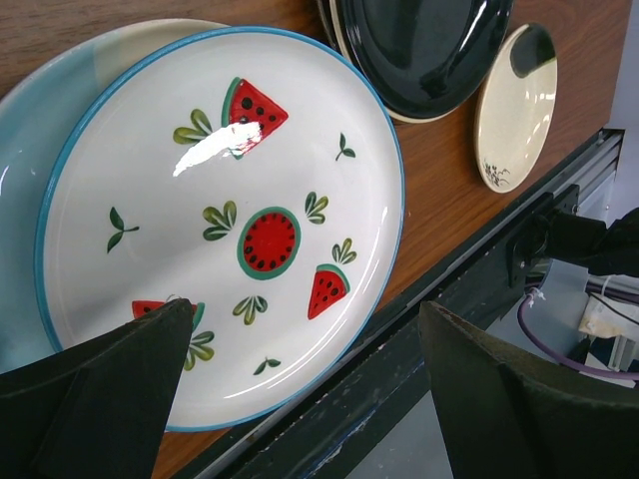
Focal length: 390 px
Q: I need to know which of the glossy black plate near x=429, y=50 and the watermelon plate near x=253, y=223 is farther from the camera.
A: The glossy black plate
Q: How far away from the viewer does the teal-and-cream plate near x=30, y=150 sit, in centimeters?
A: 13.9cm
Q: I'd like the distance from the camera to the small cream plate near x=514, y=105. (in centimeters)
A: 38.2cm
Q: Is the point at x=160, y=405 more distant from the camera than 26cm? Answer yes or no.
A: No
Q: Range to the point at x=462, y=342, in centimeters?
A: 10.2cm
